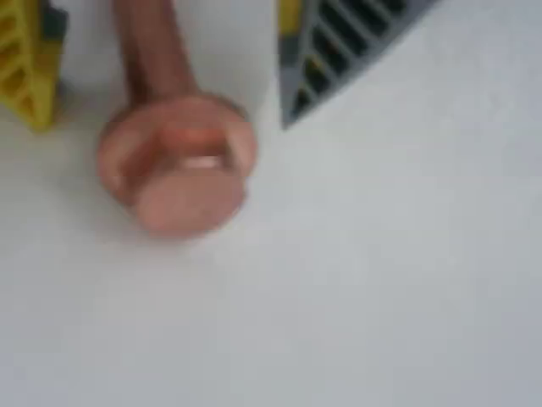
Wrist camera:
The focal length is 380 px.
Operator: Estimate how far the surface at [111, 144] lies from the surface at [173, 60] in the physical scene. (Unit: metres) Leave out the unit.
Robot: 0.027
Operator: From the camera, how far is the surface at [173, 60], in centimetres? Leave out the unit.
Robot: 10.0
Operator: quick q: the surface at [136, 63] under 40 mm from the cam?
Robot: no
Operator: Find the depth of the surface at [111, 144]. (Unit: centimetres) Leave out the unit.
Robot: 9.9
